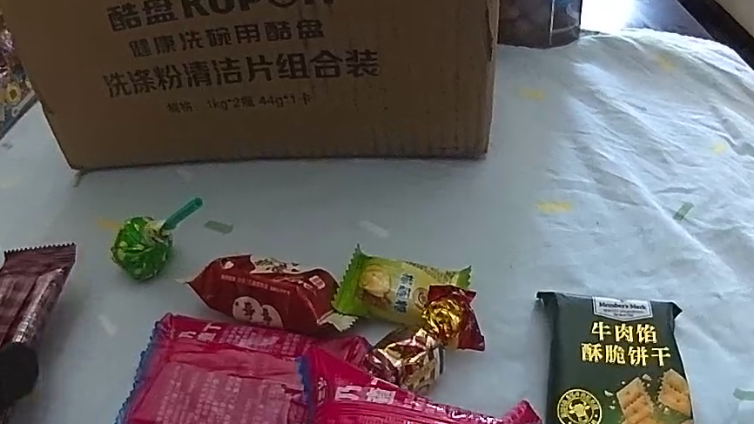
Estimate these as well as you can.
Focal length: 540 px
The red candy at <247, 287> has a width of 22 mm.
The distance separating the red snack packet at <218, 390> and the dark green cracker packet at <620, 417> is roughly 119 mm.
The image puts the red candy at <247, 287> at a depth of 172 mm.
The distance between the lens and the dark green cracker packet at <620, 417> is 147 mm.
